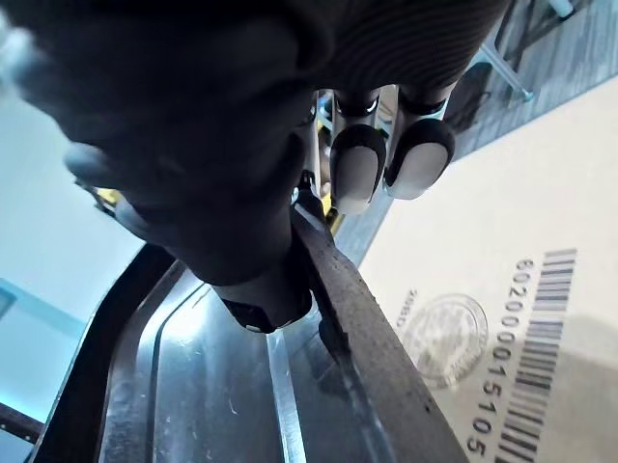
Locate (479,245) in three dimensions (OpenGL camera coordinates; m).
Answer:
(0.140, -0.003, -0.231)

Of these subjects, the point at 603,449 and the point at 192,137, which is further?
the point at 603,449

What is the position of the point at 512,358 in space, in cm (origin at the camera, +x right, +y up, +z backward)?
(11.4, -6.3, -15.8)

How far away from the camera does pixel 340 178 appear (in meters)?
0.12

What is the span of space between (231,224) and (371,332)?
0.04m

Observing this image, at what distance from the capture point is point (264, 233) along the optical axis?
0.221 feet

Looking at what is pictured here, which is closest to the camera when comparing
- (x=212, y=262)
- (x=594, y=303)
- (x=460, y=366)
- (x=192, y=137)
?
(x=192, y=137)

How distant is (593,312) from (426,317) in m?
0.11

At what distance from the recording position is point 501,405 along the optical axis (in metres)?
0.15

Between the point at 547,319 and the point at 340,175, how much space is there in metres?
0.14

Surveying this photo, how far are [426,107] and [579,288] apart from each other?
134 millimetres

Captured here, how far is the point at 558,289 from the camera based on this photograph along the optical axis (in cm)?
15.9

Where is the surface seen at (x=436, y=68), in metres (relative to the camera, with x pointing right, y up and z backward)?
(0.031, 0.040, -0.067)

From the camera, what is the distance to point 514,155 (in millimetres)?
257

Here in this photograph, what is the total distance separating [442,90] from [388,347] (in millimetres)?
77

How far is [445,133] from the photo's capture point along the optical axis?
105mm

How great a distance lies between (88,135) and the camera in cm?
4.6

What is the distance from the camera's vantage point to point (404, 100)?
101 mm

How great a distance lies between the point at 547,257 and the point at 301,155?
188 millimetres

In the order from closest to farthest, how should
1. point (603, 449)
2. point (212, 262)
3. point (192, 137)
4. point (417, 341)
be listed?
point (192, 137) → point (212, 262) → point (603, 449) → point (417, 341)

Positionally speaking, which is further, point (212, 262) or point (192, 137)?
point (212, 262)

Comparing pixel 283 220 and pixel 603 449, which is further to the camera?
pixel 603 449

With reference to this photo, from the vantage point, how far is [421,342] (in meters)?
0.22
